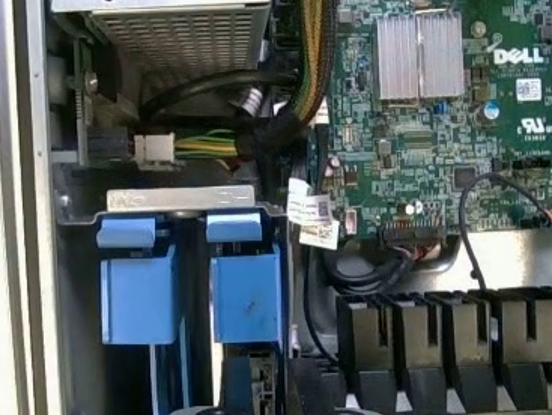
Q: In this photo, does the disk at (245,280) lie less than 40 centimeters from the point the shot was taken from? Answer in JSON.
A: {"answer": true}
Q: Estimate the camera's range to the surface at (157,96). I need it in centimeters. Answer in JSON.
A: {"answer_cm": 23.7}
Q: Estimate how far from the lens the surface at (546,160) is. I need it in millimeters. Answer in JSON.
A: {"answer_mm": 318}
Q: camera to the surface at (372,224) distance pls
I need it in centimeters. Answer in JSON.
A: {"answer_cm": 32.4}
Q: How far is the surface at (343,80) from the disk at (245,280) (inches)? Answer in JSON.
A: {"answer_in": 6.7}
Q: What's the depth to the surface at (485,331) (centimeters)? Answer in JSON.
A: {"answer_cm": 25.2}
